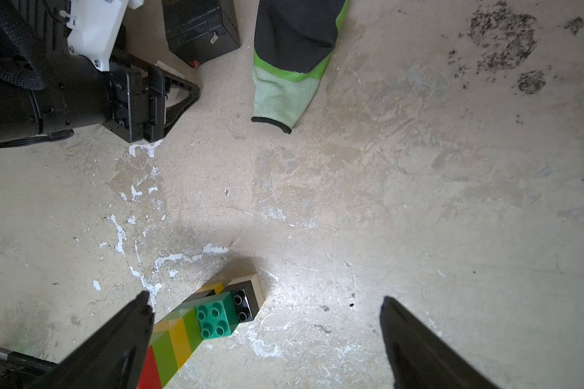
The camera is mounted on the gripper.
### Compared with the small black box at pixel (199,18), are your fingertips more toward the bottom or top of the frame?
Bottom

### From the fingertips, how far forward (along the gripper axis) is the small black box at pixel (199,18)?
Roughly 0.228 m

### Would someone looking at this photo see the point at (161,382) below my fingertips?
Yes

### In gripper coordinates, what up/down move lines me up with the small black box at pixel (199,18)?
0.114 m up

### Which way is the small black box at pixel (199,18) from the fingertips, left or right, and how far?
0.066 m to the left

